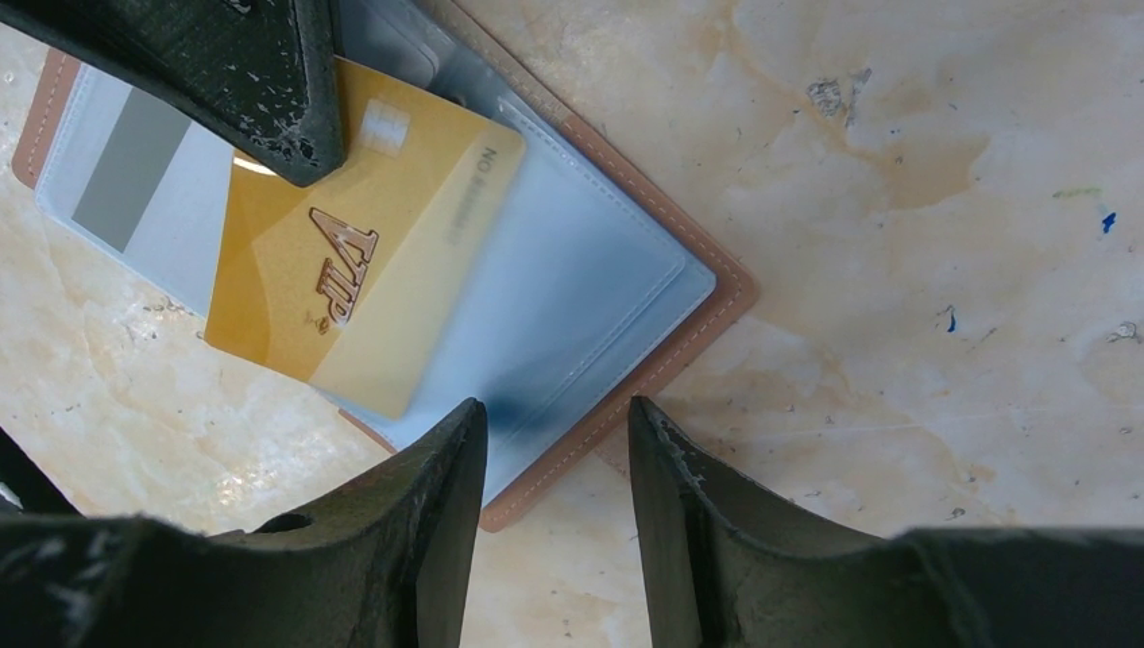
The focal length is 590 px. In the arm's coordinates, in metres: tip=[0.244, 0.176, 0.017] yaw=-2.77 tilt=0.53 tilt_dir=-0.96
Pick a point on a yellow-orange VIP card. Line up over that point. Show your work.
Yellow-orange VIP card: pixel (347, 255)
Where the gripper would land: (557, 408)
Offset right in the picture ≈ -0.047 m
Offset up in the picture ≈ 0.040 m
Picture right, in the arm's axes = (cos(yaw), sin(yaw)) = (cos(-2.77), sin(-2.77)) = (-0.932, -0.363)
Picture up, in the arm's axes = (-sin(yaw), cos(yaw)) = (0.363, -0.932)
Move = offset right × picture right + offset up × picture up = -0.047 × (-0.932, -0.363) + 0.040 × (0.363, -0.932) = (0.058, -0.020) m
Target = tip + move = (0.244, 0.176) + (0.058, -0.020) = (0.302, 0.156) m
Length of the move = √(0.058² + (-0.020)²) = 0.061 m
Already lined up (within 0.02 m)? 0.061 ≥ 0.02, so no
